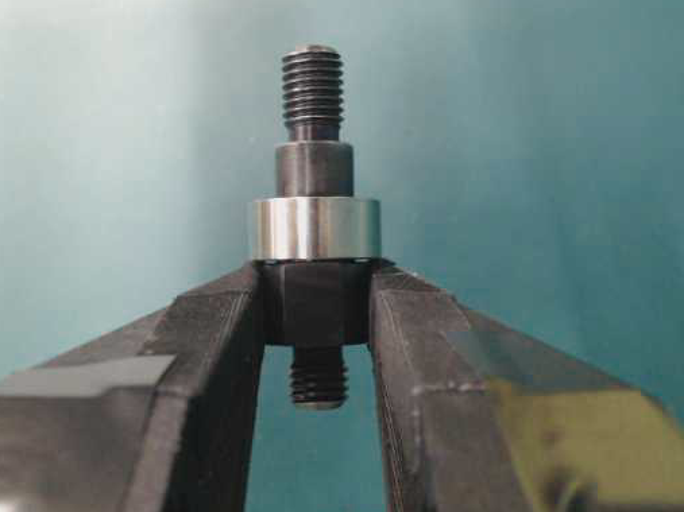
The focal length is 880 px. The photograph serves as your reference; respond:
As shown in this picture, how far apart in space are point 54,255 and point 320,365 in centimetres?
10.4

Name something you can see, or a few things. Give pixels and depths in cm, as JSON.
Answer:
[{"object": "shaft", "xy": [313, 158], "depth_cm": 15.3}, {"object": "washer", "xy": [313, 227], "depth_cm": 14.9}]

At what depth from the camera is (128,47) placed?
242mm

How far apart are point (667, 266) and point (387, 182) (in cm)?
7.3

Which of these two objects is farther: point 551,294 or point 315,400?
point 551,294

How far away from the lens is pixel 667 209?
0.727 ft

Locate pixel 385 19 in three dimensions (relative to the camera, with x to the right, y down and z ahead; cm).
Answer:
(1.2, -6.5, 24.0)

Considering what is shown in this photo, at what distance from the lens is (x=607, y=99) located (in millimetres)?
229

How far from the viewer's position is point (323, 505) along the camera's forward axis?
0.204 meters

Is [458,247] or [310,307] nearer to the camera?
[310,307]

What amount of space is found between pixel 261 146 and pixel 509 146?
65 millimetres

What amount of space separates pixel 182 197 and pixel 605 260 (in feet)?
0.358

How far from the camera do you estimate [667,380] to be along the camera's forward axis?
21.0 centimetres

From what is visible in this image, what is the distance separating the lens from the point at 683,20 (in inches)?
9.21

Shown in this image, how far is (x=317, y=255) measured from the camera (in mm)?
147

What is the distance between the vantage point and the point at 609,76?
0.758ft

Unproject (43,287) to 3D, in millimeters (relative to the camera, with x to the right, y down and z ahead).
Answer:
(-77, 8, 226)

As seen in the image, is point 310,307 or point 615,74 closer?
point 310,307
